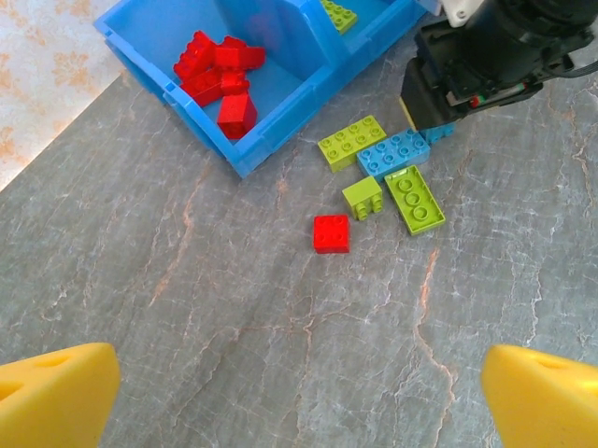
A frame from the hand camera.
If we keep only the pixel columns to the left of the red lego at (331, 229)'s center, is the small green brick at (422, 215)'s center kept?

no

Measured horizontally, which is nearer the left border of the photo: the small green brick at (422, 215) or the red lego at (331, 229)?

the red lego

